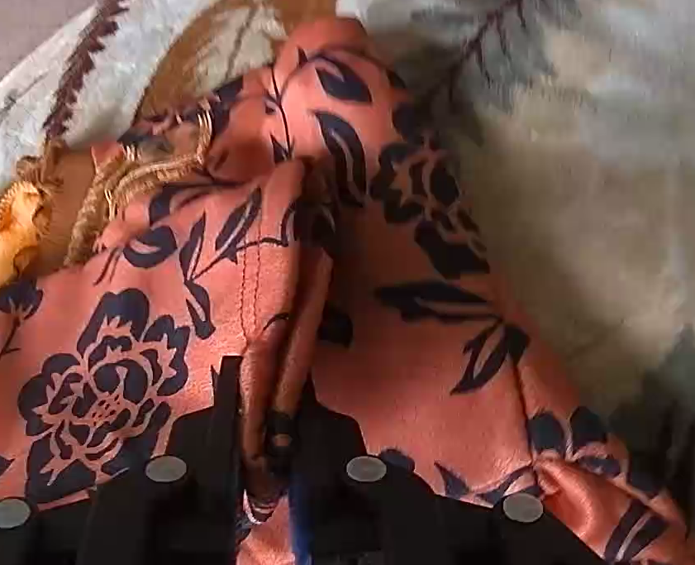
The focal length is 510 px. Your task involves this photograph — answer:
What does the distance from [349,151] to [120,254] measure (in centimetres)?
9.3

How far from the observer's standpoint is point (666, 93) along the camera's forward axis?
154mm

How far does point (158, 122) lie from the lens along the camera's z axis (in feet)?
0.740

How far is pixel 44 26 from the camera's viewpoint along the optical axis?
0.357 meters

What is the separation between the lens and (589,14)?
0.582ft

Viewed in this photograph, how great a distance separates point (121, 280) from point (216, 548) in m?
0.130

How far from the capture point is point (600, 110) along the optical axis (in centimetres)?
16.2

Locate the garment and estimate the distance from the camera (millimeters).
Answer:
(101, 380), 162 millimeters

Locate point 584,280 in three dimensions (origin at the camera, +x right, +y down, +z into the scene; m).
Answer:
(0.076, 0.001, 0.151)

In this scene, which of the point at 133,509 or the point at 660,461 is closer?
the point at 133,509

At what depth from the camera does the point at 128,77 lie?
26.8 cm

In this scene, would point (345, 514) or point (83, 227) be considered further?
point (83, 227)

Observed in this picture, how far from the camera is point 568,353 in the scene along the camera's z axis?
14.8 cm

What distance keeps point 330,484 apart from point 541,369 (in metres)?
0.074

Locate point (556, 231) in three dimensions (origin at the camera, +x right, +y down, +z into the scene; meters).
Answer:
(0.070, -0.015, 0.159)

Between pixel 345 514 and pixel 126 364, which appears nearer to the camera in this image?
pixel 345 514

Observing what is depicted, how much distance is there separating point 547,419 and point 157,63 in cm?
27.1

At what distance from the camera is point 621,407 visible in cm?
13.6
